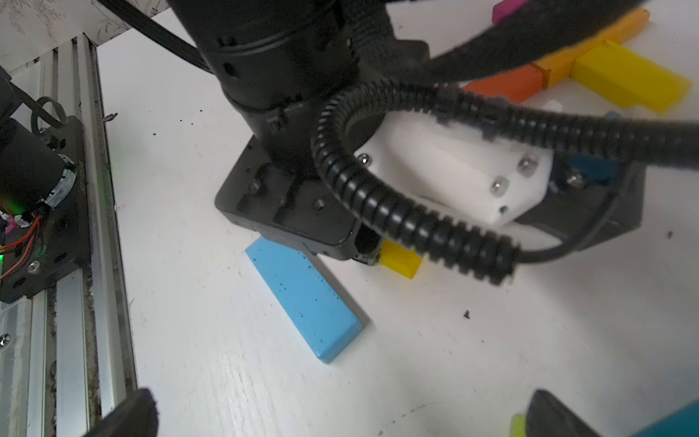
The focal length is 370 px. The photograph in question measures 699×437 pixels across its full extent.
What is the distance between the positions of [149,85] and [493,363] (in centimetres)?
41.7

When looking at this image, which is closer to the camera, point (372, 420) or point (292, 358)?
point (372, 420)

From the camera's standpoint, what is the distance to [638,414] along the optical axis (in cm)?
17.2

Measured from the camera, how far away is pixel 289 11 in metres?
0.106

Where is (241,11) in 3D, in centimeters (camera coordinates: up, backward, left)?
(5.7, -10.5, 3.2)

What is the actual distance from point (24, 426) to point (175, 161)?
0.657ft

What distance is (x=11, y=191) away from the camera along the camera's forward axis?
286mm

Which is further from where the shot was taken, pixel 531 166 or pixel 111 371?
pixel 111 371

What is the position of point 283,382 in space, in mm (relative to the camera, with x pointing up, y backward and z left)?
(-85, -209, 37)

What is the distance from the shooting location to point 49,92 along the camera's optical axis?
443 millimetres

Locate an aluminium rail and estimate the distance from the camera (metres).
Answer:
[104, 241], 0.292 metres

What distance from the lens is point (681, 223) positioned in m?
0.208

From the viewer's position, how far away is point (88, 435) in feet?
0.250

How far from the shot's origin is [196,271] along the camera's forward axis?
26.0 centimetres

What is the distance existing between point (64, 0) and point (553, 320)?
65.9 centimetres

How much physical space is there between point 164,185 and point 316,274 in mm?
176

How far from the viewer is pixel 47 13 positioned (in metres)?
0.477

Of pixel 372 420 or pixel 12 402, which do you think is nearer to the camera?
pixel 372 420
